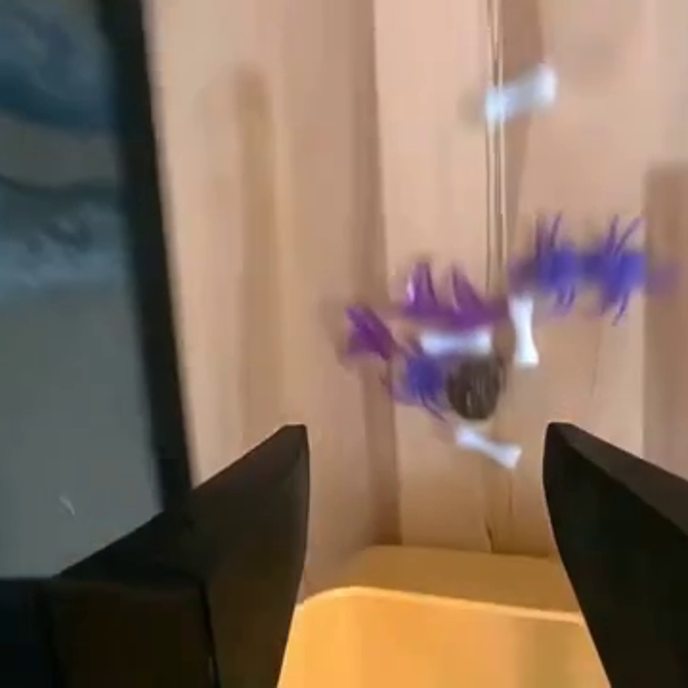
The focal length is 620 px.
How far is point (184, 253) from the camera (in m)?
0.256
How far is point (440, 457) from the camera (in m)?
0.232
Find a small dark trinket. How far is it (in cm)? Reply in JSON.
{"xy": [476, 375], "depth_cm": 22.2}
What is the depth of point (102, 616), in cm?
4.0
